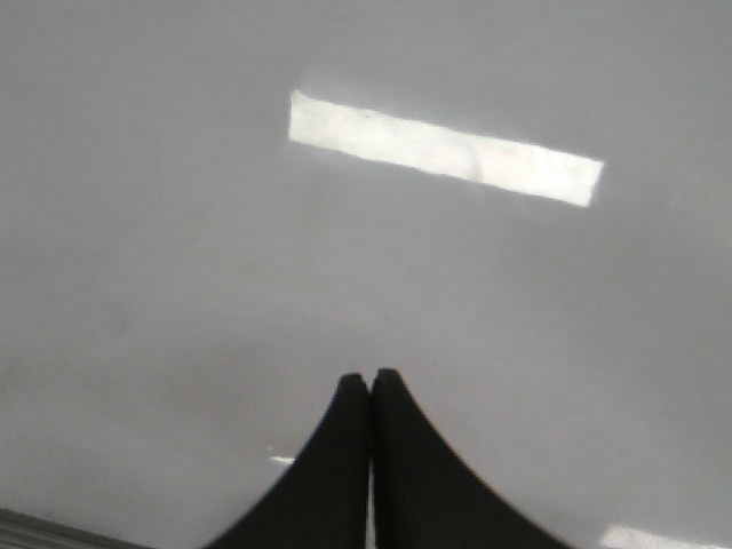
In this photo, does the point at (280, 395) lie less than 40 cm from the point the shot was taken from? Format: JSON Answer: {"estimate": true}
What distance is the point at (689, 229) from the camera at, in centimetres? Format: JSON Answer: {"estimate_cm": 20.7}
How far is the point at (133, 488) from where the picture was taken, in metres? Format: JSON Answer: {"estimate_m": 0.173}
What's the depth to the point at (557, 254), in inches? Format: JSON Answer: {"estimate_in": 8.0}
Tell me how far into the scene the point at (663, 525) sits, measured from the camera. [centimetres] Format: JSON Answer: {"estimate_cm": 17.6}
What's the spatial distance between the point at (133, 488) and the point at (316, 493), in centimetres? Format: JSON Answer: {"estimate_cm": 12.7}
